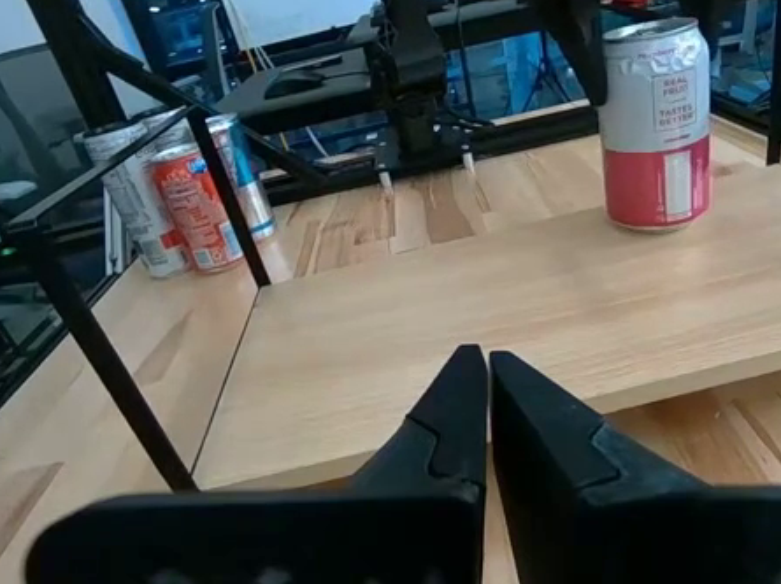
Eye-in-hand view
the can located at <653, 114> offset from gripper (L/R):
11cm to the right
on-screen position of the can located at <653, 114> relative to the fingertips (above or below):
above
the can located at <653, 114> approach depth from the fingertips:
25cm
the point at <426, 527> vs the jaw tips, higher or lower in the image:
lower
